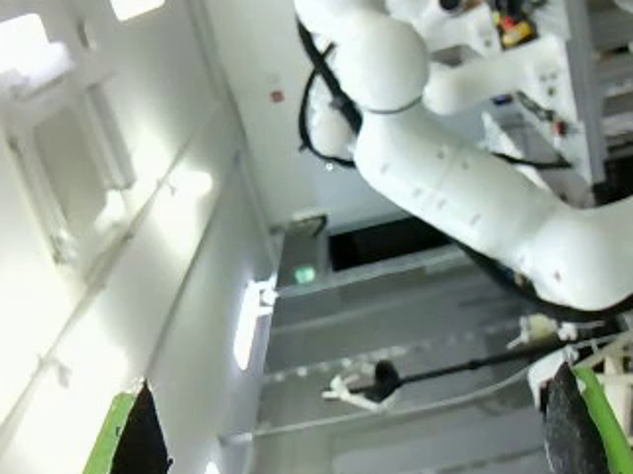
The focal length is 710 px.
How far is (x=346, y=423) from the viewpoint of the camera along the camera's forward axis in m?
4.37

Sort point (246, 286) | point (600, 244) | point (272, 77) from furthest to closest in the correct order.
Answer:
1. point (272, 77)
2. point (246, 286)
3. point (600, 244)

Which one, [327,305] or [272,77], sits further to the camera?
[272,77]

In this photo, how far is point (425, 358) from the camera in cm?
469.2

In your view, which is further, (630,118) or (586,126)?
(630,118)

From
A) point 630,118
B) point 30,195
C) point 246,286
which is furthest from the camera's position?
point 246,286

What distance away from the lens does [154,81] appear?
4.40 meters

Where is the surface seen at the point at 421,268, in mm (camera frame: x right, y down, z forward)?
(829, 251, 5649)

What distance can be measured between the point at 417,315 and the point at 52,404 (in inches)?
126.94

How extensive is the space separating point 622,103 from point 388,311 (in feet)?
10.97

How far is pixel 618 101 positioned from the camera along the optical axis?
2.10 metres

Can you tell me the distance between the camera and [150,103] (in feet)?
13.95

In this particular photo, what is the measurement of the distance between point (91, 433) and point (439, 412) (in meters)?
2.32

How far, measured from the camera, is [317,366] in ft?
16.18

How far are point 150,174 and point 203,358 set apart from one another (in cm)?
109.8

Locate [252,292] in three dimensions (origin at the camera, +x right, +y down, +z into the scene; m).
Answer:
(-0.490, 0.424, 5.514)

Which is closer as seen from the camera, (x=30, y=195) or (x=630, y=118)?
(x=630, y=118)

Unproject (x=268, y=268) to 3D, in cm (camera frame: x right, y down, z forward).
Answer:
(-41.1, 27.0, 614.9)

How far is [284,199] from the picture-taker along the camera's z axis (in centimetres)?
657.7

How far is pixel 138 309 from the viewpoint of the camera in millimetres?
3310

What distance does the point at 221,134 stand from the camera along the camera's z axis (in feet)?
18.84

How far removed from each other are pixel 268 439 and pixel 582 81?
10.761 feet

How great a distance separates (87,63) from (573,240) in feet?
10.24
